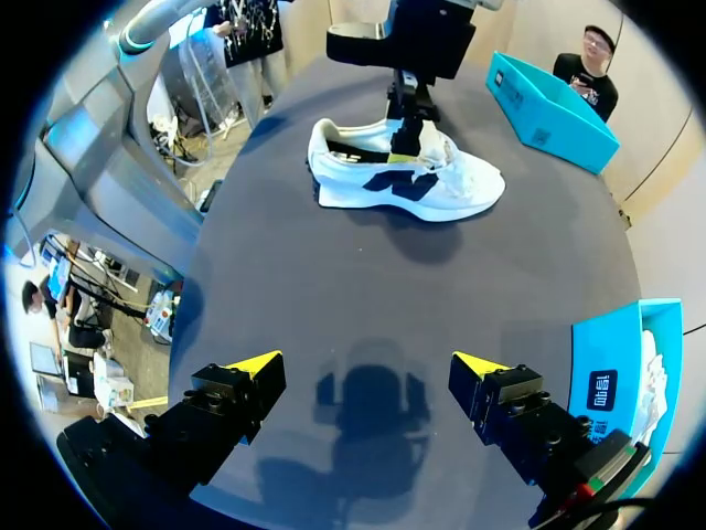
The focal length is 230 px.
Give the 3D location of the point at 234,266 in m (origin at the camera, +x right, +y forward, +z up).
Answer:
(-0.205, 0.314, 0.008)

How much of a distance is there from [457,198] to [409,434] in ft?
1.008

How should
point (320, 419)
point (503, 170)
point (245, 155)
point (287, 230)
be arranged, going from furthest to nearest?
point (245, 155)
point (503, 170)
point (287, 230)
point (320, 419)

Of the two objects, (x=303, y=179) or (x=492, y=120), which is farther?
(x=492, y=120)

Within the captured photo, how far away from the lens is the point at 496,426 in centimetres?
6.0

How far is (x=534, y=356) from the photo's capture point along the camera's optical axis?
24.7 cm

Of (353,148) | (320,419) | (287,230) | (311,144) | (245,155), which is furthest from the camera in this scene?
(245,155)

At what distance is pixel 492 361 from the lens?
0.251 m

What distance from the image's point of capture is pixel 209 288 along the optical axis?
0.304 metres

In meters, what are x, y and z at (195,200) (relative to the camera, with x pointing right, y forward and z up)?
(-1.354, 1.393, 0.560)

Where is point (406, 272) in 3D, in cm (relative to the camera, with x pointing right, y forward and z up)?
(5.0, 29.9, -0.1)

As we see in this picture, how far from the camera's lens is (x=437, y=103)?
445 mm

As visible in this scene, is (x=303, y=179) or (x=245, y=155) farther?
(x=245, y=155)

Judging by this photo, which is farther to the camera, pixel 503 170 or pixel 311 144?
pixel 503 170

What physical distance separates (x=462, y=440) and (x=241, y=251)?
1.357ft

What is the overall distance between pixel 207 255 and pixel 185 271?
478mm

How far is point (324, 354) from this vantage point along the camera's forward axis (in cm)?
26.7

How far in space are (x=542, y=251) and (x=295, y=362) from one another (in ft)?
1.323

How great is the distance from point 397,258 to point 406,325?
0.288 ft

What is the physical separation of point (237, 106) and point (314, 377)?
271.9 centimetres

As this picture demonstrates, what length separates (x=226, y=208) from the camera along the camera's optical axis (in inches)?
14.04

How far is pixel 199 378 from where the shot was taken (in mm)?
64

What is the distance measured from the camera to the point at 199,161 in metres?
1.585
